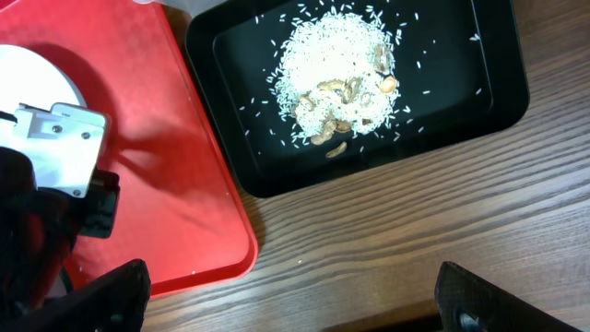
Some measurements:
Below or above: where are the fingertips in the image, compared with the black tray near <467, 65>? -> below
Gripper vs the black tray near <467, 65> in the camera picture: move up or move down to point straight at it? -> up
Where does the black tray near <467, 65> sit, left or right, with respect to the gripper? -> right
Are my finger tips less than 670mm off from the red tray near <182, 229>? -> yes
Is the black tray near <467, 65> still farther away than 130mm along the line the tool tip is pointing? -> yes
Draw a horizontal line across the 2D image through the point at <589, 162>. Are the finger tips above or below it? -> below
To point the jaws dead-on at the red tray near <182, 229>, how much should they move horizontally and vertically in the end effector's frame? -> 140mm left, 160mm down
